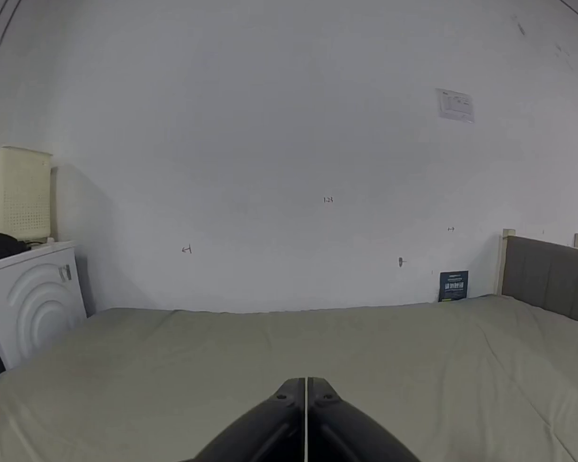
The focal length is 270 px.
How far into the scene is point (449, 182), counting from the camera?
45.0 inches

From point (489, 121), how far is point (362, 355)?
54.0 inches

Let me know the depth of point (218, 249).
46.6 inches

